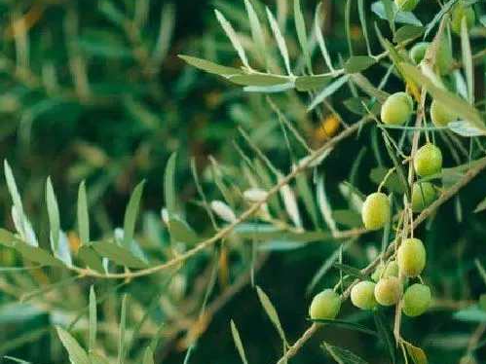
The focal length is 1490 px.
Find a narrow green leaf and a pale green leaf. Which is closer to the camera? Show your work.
Narrow green leaf: pixel (467, 60), depth ~ 76.4 cm
Pale green leaf: pixel (131, 215), depth ~ 98.6 cm
Depths: 76.4 < 98.6
Closer to the camera: narrow green leaf
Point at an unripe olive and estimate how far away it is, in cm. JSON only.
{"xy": [411, 257], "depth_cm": 77.6}
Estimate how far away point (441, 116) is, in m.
0.800
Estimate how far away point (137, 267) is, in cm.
100.3
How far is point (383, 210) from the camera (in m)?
0.824
